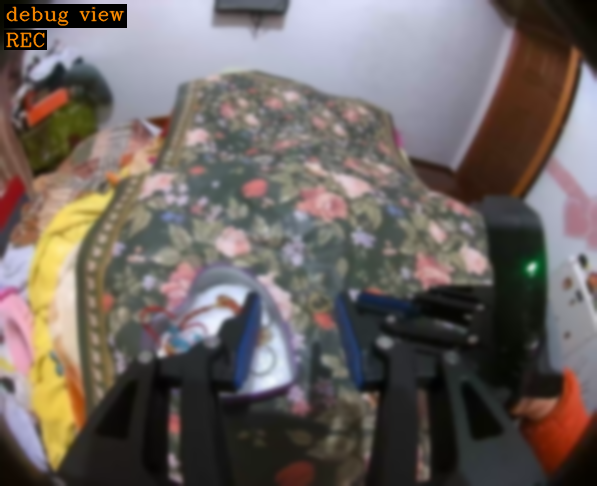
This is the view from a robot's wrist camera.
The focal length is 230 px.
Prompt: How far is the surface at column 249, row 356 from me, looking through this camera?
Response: 85 millimeters.

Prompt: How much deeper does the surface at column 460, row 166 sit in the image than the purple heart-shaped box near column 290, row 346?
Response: 1641 millimeters.

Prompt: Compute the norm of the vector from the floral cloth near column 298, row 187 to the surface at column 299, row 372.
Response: 193 millimeters.

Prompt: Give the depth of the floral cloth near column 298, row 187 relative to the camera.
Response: 261 millimeters.

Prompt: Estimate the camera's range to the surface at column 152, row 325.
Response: 118 millimeters.

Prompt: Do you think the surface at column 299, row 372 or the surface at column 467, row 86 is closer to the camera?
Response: The surface at column 299, row 372.

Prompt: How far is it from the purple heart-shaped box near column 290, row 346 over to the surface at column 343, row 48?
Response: 1584 millimeters.

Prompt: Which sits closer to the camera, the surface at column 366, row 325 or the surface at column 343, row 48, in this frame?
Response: The surface at column 366, row 325.

